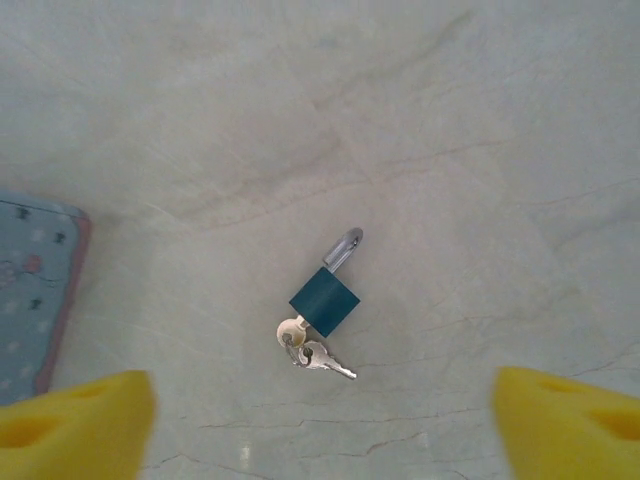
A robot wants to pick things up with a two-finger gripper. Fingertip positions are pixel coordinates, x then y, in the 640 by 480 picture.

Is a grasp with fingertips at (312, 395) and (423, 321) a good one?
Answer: No

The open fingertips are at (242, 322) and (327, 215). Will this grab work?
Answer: No

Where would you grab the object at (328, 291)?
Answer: [[282, 335], [367, 267]]

